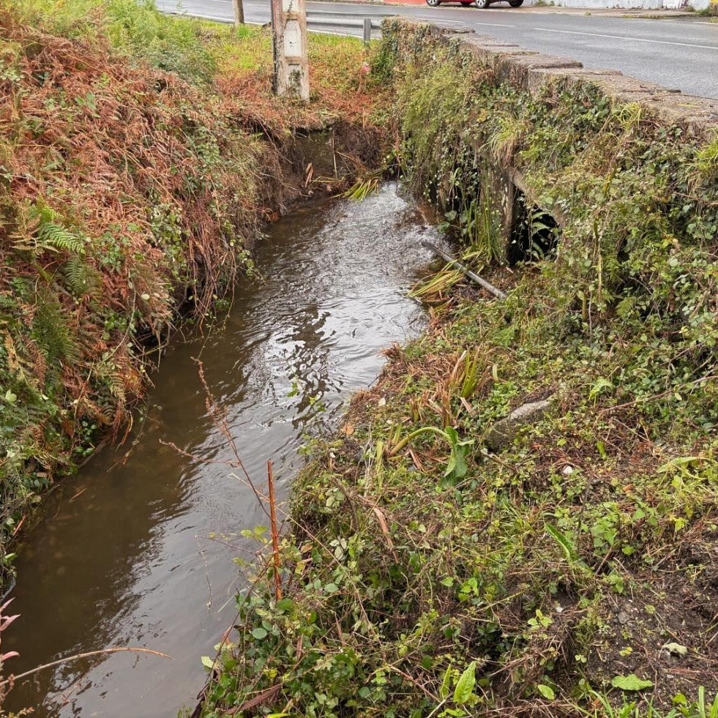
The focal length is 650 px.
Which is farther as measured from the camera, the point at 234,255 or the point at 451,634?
the point at 234,255

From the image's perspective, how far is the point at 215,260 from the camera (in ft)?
22.2

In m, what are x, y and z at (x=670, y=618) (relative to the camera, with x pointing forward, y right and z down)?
(2.63, 1.27, 1.06)

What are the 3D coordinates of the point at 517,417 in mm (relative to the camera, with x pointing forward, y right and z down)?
(4047, 995, 367)

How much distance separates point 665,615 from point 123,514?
341 cm

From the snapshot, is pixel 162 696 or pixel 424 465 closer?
pixel 162 696

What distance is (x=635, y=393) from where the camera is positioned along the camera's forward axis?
3898mm

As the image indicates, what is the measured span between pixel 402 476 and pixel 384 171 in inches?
302

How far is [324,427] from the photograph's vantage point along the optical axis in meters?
5.12

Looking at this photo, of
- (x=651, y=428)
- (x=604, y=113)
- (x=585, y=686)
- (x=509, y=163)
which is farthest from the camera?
(x=509, y=163)

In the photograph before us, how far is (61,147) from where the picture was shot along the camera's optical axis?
19.2ft

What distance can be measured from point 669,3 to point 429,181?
13065mm

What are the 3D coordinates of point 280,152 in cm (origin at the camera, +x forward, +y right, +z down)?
(962, -117, -308)

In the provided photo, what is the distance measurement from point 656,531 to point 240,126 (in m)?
7.85

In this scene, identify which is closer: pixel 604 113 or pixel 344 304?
pixel 604 113

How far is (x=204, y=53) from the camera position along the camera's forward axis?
969 centimetres

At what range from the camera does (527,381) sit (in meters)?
4.47

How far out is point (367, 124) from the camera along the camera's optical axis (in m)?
10.7

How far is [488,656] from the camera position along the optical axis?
2.85 meters

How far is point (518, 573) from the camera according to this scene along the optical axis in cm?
297

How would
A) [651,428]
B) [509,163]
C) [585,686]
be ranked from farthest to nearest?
[509,163] > [651,428] > [585,686]

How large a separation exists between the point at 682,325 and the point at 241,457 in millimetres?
3186

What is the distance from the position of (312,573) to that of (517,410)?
66.1 inches
